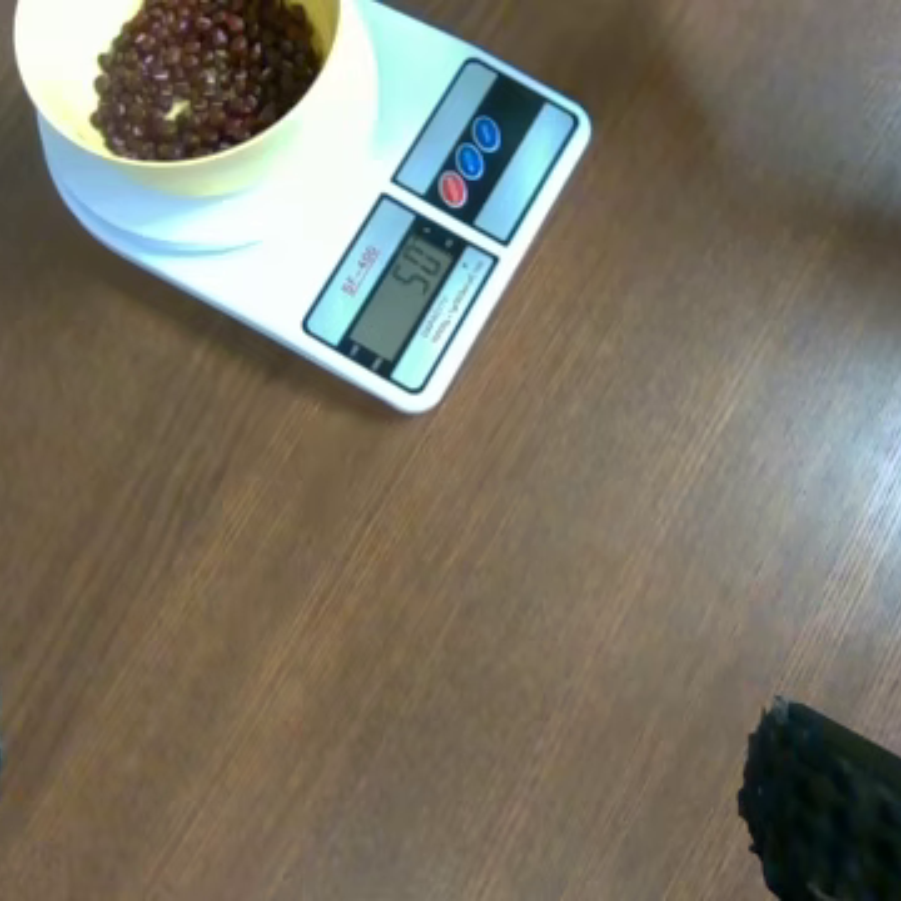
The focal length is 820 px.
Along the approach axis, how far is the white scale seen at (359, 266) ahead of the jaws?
25.9 cm
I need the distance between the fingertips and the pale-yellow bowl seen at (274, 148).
25.0 cm
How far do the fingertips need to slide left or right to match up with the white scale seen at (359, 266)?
1.0 cm left
